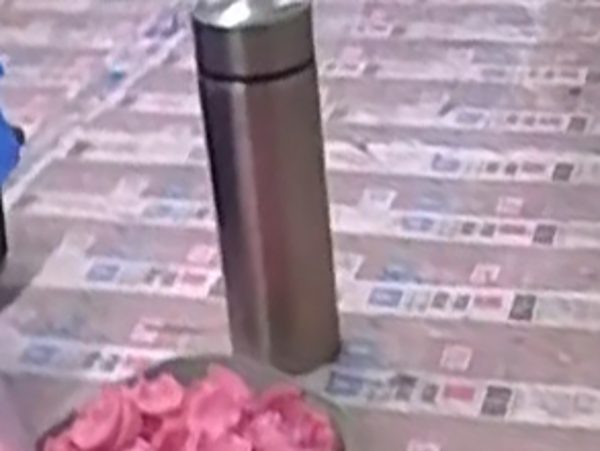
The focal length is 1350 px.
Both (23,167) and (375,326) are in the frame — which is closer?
(375,326)

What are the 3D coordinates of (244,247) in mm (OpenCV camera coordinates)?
(-31, 12, 750)

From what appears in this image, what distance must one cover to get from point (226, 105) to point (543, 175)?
13.46 inches

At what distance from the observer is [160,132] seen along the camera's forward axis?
1.041 metres

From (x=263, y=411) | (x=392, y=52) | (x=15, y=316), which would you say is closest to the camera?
(x=263, y=411)

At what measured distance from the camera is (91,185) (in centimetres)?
99.3

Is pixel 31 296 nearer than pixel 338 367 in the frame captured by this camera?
No

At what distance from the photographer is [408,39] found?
1.172 meters

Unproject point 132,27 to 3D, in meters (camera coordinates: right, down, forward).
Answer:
(-0.157, -0.185, 1.262)

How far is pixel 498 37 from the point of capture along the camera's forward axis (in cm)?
114.5

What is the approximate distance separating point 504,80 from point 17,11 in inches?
20.36

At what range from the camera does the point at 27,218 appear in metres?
0.922

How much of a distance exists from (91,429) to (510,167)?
1.387ft

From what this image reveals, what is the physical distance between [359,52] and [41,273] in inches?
16.15

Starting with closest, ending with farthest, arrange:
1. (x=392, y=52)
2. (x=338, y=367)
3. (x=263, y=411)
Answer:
(x=263, y=411) → (x=338, y=367) → (x=392, y=52)

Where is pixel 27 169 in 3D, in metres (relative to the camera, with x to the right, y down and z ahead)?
(-0.208, -0.043, 1.025)

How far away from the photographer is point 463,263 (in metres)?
0.857

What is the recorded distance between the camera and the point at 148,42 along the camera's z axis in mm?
1220

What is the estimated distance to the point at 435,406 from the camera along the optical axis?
722 mm

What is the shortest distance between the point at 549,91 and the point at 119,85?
362 millimetres

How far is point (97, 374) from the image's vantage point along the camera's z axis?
0.772 m

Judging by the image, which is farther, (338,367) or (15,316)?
(15,316)

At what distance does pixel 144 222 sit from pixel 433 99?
269 millimetres
